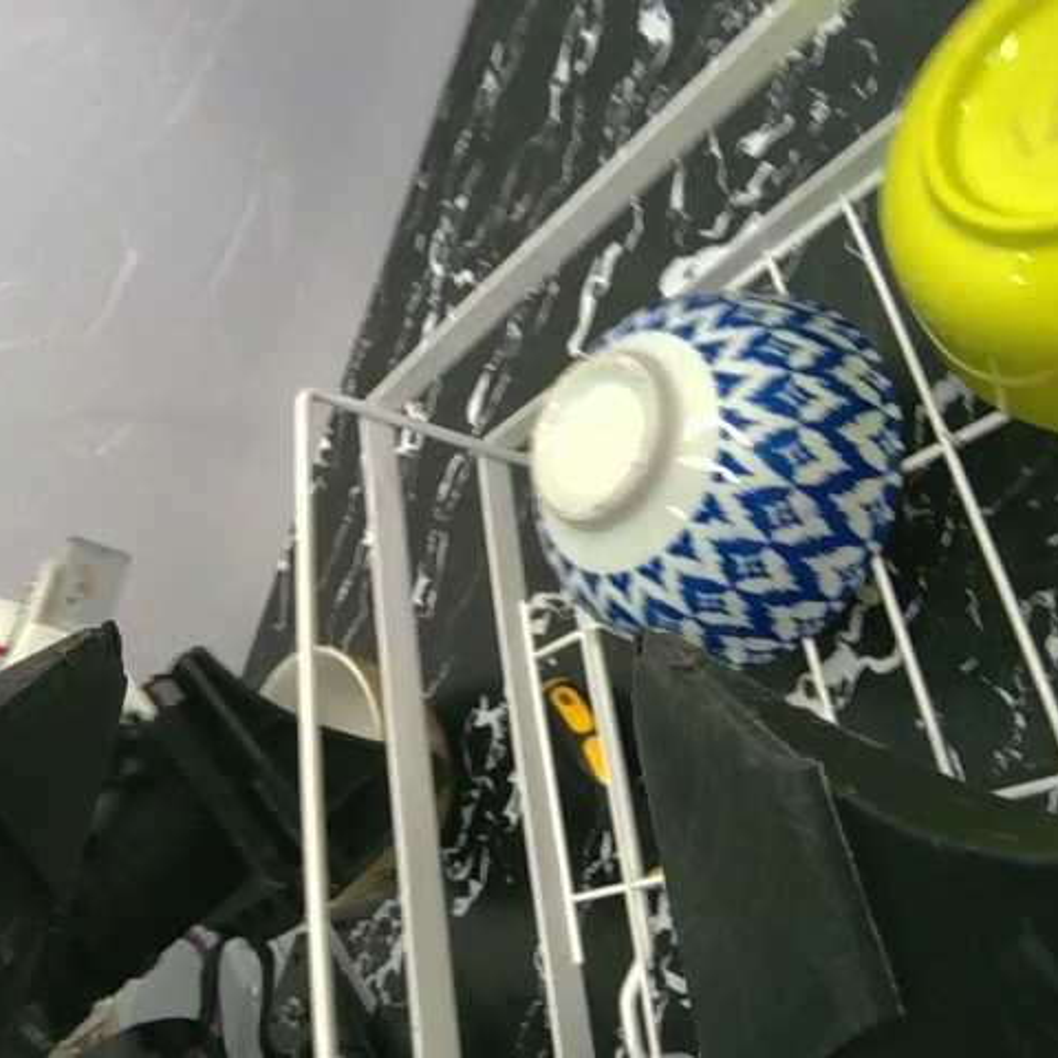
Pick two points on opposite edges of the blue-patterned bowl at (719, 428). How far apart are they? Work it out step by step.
True span ~ 9.8 cm
Edges: (540, 415), (893, 520)
Span in the image = sqrt((893 - 540)**2 + (520 - 415)**2) = 368 px
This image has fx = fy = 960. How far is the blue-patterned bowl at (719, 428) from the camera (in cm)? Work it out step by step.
Distance from the camera = focal length * true span / span in the image = 960 * 9.8 / 368 = 25.6 cm
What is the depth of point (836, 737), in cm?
9.6
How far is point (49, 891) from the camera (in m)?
0.119
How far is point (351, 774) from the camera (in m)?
0.358
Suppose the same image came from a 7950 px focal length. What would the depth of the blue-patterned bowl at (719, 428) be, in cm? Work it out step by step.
Distance from the camera = focal length * true span / span in the image = 7950 * 9.8 / 368 = 211.7 cm
